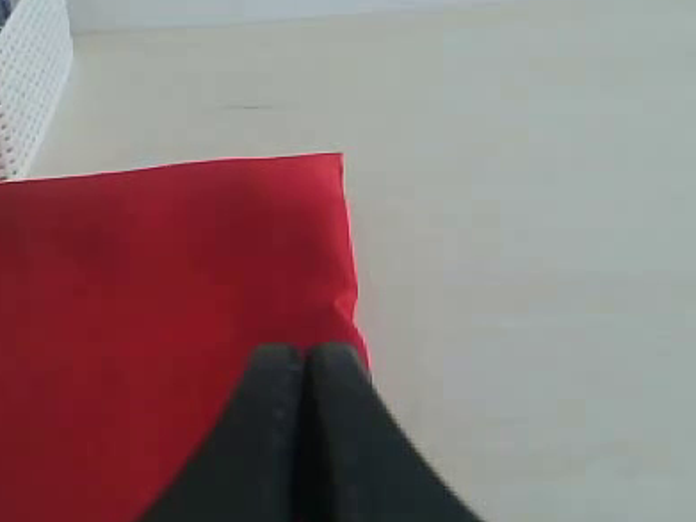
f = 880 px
Prompt: Find the depth of the surface at <607, 45>. A rough figure will do. Use a full sentence.
Response: The camera sees the surface at <607, 45> at a depth of 608 millimetres.

Prompt: Check if the surface at <380, 312> is closer to camera than the surface at <415, 510>.
Response: no

Prompt: Please tell me the depth of the surface at <586, 173> as seen from the camera. A rough figure will do. Use a full sentence.
Response: The distance from the camera to the surface at <586, 173> is 484 millimetres.

Prompt: how far the surface at <380, 312> from the surface at <415, 510>
A rough figure will do. Use a full sentence.
Response: The actual distance between the surface at <380, 312> and the surface at <415, 510> is close to 324 millimetres.

Prompt: How far off is the surface at <72, 419> from whoever took this picture? A rough figure will do. Use a full sentence.
Response: In this image, the depth of the surface at <72, 419> is roughly 349 millimetres.

